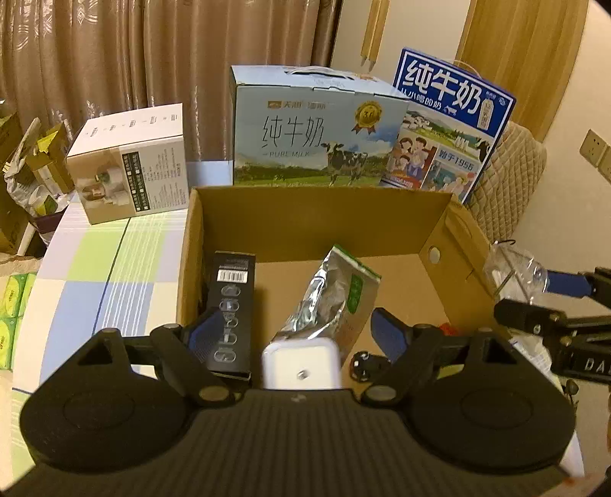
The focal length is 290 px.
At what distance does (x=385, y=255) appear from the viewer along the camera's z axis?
0.419m

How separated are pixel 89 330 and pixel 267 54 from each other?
125.8cm

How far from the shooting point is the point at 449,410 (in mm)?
48

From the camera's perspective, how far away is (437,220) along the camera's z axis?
0.382 m

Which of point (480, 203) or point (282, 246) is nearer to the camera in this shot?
point (282, 246)

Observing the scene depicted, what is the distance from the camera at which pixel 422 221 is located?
376 mm

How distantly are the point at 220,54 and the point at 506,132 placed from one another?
1145 mm

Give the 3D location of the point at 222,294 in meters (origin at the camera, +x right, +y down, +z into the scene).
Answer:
(-0.070, 0.050, 0.250)

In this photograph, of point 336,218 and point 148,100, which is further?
point 148,100

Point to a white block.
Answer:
[301, 363]

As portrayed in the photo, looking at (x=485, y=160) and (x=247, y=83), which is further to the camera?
(x=485, y=160)

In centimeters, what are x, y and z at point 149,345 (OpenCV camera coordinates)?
(-4.9, 3.4, 7.8)

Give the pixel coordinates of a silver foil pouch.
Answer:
(332, 302)

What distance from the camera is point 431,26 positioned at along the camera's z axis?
0.487 meters

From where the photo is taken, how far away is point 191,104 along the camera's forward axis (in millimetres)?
1155

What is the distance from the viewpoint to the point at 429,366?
69 millimetres

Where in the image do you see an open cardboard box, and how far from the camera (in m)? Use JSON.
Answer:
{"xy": [321, 221], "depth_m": 0.344}

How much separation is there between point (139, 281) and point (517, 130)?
2.914ft

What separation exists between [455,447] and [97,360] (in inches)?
3.85

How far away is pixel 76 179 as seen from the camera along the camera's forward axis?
304 mm

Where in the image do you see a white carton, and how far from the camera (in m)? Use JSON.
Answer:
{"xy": [129, 168], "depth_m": 0.337}

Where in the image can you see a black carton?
(230, 313)
